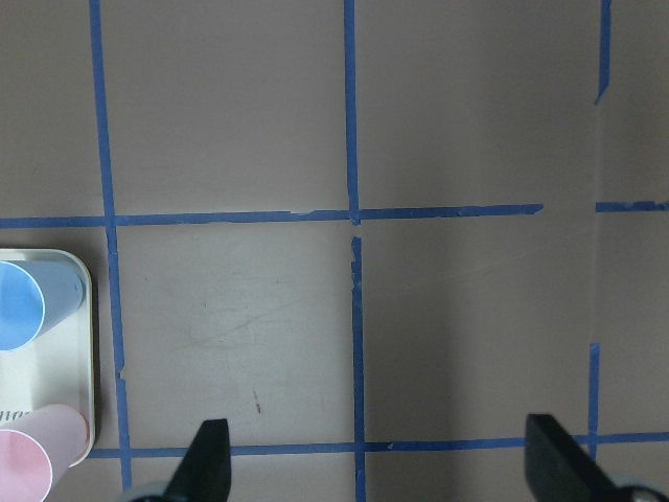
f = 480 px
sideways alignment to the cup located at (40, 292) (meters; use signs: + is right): -0.258
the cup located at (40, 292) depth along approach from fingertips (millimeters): 236
